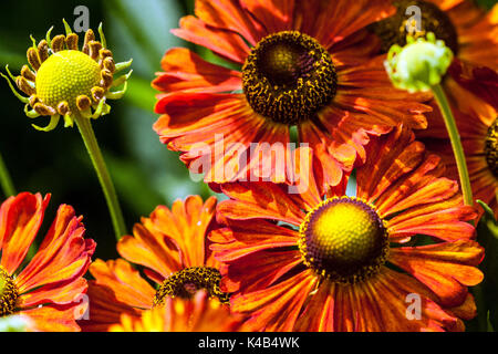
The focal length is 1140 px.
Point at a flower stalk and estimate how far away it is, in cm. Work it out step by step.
Location: (102, 174)
Endpoints: (80, 115), (123, 235)
Size in pixels = sqrt((123 - 80)^2 + (235 - 115)^2) = 127 px
Real size: about 2.9 cm
Distance from the camera = focal length * real size / size in pixels = 1140 * 2.9 / 127 = 26.0 cm
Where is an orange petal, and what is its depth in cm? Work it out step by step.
Location: (443, 268)
Endpoints: (390, 257), (481, 276)
Size in pixels = sqrt((481 - 390)^2 + (276 - 257)^2) = 93 px
Real size: about 2.0 cm
Distance from the camera = focal length * real size / size in pixels = 1140 * 2.0 / 93 = 24.5 cm
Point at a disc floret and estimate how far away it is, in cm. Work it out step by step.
Location: (343, 240)
Endpoints: (301, 226), (387, 253)
Size in pixels = sqrt((387 - 301)^2 + (253 - 226)^2) = 90 px
Real size: about 2.0 cm
Distance from the camera = focal length * real size / size in pixels = 1140 * 2.0 / 90 = 25.3 cm
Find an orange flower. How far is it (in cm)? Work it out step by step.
Location: (352, 248)
Endpoints: (219, 259), (471, 237)
Size in pixels = sqrt((471 - 219)^2 + (259 - 237)^2) = 253 px
Real size: about 5.5 cm
Distance from the camera = focal length * real size / size in pixels = 1140 * 5.5 / 253 = 24.8 cm
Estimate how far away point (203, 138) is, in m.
0.270
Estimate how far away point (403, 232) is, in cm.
25.4
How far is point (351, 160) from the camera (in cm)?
25.4
